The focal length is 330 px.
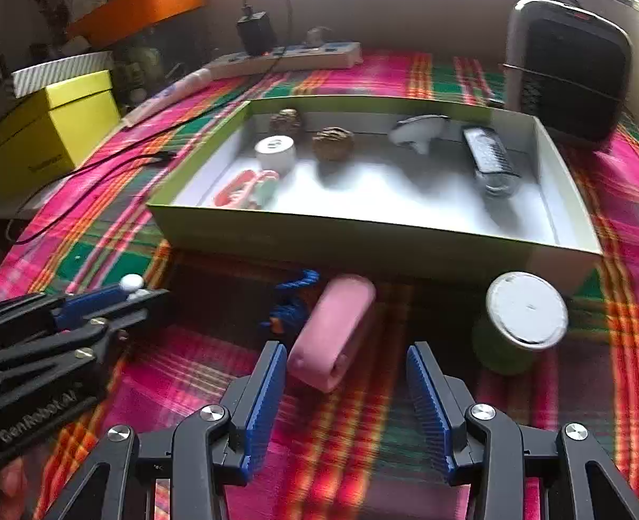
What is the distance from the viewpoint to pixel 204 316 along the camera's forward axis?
6.30 inches

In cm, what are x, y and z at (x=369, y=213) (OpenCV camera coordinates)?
(2.9, -2.8, 19.1)

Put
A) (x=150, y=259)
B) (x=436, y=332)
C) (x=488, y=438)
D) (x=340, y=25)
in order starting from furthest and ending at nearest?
(x=340, y=25), (x=150, y=259), (x=436, y=332), (x=488, y=438)

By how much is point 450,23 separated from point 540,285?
538 millimetres

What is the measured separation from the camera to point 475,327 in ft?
0.432

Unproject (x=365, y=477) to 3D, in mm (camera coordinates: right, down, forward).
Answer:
(16, 81, 101)

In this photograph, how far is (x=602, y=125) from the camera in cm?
18.3

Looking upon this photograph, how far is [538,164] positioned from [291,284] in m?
0.198

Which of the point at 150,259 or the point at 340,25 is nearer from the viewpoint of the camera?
the point at 150,259

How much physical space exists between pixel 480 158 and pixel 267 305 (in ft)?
0.510

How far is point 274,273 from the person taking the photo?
17.1 cm

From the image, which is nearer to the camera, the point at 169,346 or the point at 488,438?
the point at 488,438

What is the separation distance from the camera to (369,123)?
245mm

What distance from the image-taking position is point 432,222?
0.180 m

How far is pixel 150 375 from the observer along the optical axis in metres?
0.141

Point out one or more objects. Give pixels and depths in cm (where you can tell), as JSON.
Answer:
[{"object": "blue braided cord", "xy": [293, 305]}, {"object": "black torch-like light", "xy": [491, 159], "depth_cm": 17.8}, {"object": "shallow green cardboard tray", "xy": [372, 239], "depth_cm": 14.1}, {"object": "pinkish clip", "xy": [242, 191], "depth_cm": 20.1}, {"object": "short green cylinder", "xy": [517, 331], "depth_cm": 9.8}, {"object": "white cylindrical cup", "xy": [274, 151], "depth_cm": 21.7}]

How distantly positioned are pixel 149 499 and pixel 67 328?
0.375ft

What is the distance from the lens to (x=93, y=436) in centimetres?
11.9
